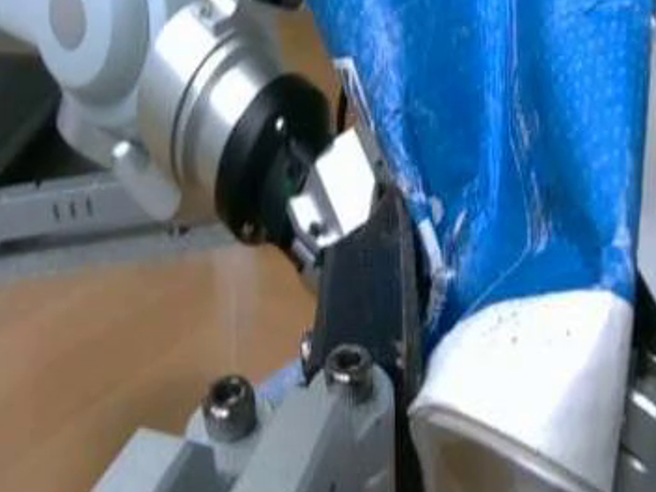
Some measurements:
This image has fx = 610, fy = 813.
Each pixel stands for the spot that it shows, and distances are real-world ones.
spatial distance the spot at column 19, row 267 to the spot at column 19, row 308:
16.5 centimetres.
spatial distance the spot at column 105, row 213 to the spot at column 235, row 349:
48.9 centimetres.
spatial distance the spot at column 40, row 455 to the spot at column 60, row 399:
9.2 centimetres.
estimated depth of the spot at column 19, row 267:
124.3 centimetres.
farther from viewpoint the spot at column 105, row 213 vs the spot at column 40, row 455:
The spot at column 105, row 213.
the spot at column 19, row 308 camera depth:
110.1 centimetres.
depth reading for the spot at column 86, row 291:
112.7 centimetres.
